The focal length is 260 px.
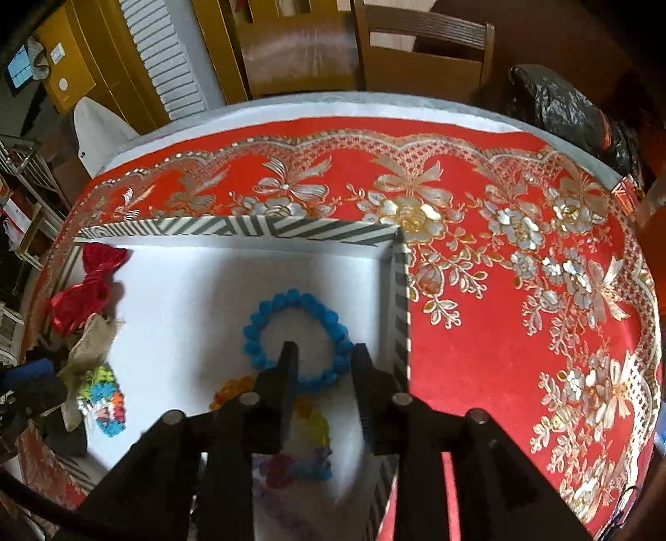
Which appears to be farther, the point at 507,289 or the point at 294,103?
the point at 294,103

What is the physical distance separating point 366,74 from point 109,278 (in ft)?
2.217

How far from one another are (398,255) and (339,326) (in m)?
0.052

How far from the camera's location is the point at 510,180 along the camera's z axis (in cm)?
19.4

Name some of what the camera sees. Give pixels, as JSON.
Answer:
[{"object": "blue bracelet", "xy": [295, 333]}]

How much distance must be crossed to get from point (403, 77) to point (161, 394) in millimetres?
759

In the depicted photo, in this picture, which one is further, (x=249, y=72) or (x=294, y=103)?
(x=249, y=72)

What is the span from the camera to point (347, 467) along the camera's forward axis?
11.1 centimetres

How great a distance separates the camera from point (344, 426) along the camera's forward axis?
12.2 cm

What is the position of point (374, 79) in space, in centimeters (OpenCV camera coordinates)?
(13.4, -52.0, 48.1)

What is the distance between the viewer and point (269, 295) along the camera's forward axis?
0.161 meters

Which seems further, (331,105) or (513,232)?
(331,105)

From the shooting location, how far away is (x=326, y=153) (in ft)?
0.740

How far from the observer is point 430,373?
5.20 inches

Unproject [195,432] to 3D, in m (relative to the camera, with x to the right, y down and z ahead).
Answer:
(-0.040, 0.046, 0.063)

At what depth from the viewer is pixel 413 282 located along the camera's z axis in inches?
6.22

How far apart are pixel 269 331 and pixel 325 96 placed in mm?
334

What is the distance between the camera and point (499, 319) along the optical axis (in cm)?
13.9
